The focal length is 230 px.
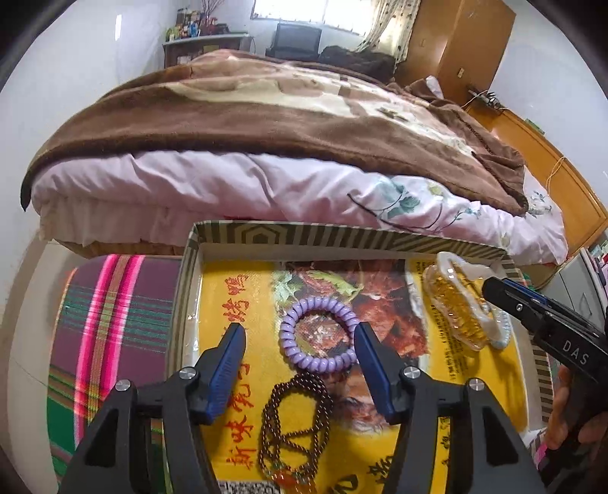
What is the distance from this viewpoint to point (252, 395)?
0.119m

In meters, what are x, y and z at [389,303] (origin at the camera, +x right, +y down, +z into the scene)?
(0.068, 0.029, 0.170)

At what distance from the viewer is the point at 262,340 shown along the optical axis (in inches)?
5.48

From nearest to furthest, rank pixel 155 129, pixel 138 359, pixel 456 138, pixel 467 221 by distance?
1. pixel 138 359
2. pixel 155 129
3. pixel 467 221
4. pixel 456 138

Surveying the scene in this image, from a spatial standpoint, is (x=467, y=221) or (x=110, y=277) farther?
(x=467, y=221)

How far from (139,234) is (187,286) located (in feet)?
1.041

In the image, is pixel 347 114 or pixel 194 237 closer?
pixel 194 237

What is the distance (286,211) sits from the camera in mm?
339

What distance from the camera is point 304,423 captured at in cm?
11.2

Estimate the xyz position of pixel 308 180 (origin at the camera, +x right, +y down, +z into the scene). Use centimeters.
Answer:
(1.1, -12.6, 33.1)

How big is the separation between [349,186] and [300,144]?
0.116 metres

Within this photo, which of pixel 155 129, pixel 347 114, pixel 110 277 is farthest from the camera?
pixel 347 114

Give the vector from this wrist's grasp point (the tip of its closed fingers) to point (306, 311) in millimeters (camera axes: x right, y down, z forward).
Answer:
(3, -5, 19)

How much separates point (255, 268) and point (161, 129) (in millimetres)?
356

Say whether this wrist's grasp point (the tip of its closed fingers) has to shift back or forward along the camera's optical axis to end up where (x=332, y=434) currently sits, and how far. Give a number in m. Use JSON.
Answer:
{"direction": "back", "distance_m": 0.020}

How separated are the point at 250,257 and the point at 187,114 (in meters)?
0.418

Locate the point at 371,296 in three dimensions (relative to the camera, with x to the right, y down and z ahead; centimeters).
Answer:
(5.3, 2.4, 17.0)

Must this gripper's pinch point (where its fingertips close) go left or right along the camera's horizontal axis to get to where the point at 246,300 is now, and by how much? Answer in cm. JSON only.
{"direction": "left", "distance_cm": 3.6}

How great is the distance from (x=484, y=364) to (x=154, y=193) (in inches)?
18.22

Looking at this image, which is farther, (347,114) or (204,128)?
(347,114)

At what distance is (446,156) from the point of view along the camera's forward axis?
589mm

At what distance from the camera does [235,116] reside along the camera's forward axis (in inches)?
15.85

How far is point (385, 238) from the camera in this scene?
0.174 meters

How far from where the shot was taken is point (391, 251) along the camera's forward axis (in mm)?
185

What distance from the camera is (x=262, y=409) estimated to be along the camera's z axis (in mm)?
115

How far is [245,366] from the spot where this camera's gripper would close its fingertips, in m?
0.042

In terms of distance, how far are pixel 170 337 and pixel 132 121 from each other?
0.470 meters
